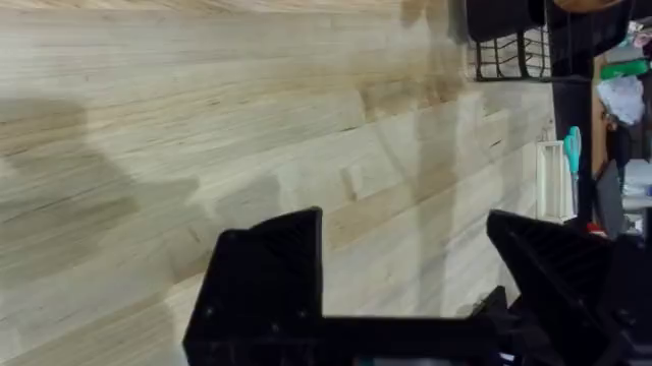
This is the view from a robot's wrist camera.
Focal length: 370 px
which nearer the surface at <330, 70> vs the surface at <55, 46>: The surface at <55, 46>
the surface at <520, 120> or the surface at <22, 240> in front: The surface at <22, 240>
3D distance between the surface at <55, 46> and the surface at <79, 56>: 1.5 cm
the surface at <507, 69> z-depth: 75.6 cm
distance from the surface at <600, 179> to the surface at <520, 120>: 124.1 cm
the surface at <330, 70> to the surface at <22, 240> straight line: 33.5 cm
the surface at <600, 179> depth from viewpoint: 170.1 cm
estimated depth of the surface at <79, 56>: 27.8 cm
